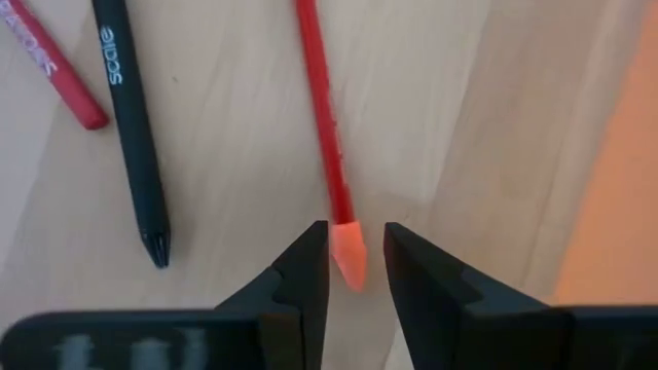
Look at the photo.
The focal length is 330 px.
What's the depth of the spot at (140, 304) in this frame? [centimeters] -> 12.0 centimeters
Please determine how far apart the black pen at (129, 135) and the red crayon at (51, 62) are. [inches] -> 1.4 inches
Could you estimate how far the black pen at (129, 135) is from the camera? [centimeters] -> 11.3 centimeters
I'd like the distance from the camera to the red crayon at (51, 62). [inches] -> 4.4 inches
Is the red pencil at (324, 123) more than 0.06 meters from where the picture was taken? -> yes
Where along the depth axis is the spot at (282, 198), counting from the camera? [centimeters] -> 12.5 centimeters
